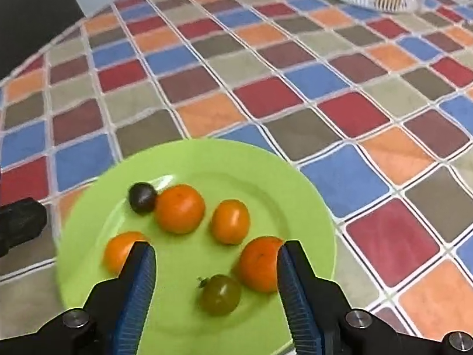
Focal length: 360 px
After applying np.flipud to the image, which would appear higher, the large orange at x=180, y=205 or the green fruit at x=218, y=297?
the green fruit
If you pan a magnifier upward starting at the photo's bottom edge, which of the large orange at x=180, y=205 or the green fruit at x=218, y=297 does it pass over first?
the green fruit
